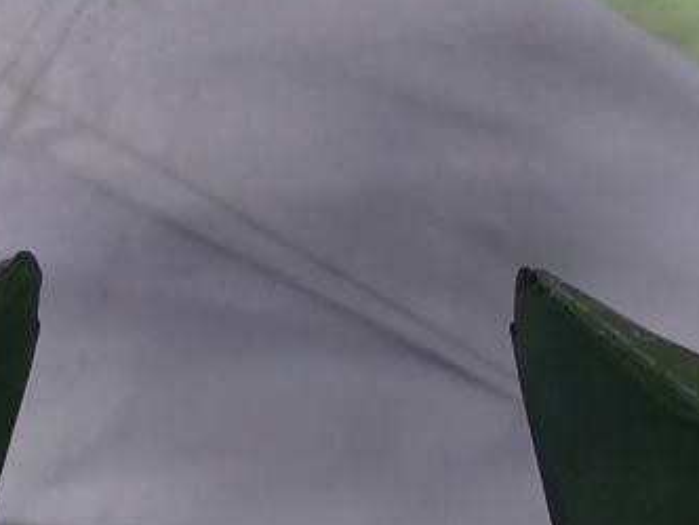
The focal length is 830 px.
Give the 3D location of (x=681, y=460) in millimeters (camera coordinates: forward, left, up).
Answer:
(87, -33, -20)

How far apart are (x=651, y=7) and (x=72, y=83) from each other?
0.502ft

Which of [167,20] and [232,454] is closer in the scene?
[167,20]

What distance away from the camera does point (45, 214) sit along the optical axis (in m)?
0.200

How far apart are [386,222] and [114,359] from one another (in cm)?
7.8

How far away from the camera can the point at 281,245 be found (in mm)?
213

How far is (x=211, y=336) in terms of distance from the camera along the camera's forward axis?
0.703ft

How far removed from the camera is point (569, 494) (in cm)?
12.2

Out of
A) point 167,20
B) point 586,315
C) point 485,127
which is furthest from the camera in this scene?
point 485,127

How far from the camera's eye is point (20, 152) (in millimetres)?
196

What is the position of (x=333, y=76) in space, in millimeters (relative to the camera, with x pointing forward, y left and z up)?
(207, 4, 47)

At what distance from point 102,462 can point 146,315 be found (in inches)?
1.60

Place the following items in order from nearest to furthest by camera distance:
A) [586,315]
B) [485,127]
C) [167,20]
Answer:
[586,315] < [167,20] < [485,127]

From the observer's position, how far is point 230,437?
22.1 centimetres

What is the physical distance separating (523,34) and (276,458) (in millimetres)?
130

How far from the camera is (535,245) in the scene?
0.227 metres

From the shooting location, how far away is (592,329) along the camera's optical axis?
0.371ft

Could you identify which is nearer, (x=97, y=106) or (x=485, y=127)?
(x=97, y=106)

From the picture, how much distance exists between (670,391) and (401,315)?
13.2 cm

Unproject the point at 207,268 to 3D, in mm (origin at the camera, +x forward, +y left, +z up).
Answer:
(211, 36, -1)

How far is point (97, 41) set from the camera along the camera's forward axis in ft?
0.635

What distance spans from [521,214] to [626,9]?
6.1 centimetres

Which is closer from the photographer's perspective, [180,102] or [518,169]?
[180,102]
